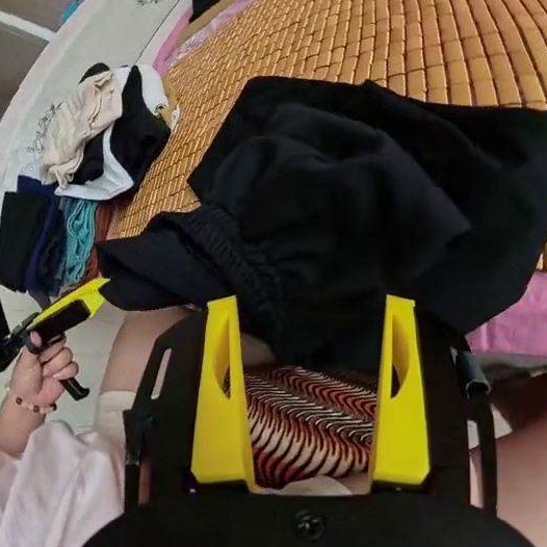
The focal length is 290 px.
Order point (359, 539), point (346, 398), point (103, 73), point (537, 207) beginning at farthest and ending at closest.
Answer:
1. point (103, 73)
2. point (346, 398)
3. point (537, 207)
4. point (359, 539)

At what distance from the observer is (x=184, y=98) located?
2.274ft

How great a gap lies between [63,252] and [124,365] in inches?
19.86

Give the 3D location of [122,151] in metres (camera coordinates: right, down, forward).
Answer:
(-0.366, -0.292, 0.624)

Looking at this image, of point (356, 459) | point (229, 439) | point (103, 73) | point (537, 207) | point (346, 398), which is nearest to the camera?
point (229, 439)

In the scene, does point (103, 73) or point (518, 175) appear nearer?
point (518, 175)

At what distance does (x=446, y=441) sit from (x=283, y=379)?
14.02 inches

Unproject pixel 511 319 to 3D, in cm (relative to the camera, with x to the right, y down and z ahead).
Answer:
(17.7, 3.2, 17.0)

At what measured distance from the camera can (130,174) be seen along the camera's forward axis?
667mm

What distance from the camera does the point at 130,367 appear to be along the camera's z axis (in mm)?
372

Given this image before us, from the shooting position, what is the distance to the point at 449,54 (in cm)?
23.1

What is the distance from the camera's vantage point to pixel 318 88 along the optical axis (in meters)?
0.327

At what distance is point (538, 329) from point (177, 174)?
62.0 cm

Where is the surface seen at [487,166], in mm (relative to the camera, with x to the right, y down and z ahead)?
(143, -76, 158)

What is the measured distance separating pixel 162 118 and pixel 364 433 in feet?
2.505

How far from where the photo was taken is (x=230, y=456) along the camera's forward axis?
0.060m

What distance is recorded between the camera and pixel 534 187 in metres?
0.139

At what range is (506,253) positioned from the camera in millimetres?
151

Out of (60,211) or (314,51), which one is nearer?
(314,51)

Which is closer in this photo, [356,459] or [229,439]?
[229,439]

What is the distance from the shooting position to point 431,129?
19.2cm

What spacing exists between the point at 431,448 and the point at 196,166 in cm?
55.3

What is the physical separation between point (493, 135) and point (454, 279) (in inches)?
4.39
